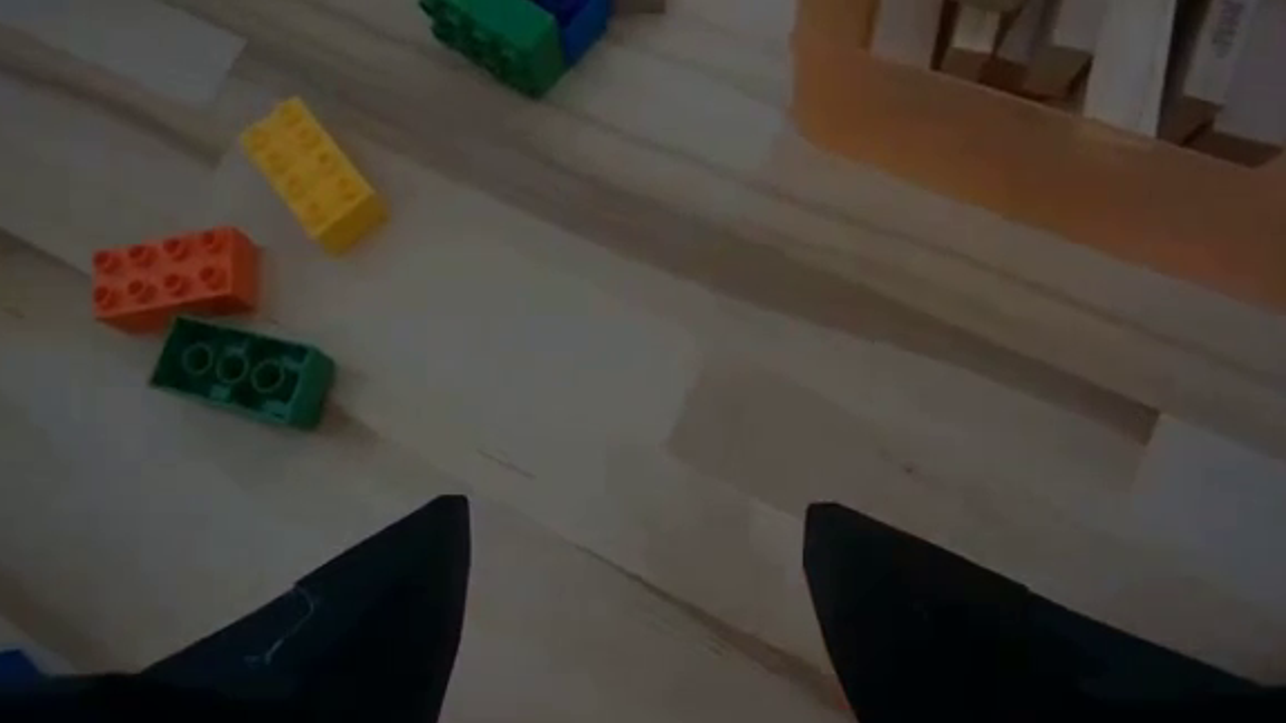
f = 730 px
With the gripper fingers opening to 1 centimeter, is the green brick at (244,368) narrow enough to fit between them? Nope
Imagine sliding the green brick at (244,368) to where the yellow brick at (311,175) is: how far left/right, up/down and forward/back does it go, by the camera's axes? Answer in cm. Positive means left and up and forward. [-2.0, +8.1, +1.7]
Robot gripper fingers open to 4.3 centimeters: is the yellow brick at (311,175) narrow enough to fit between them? Yep
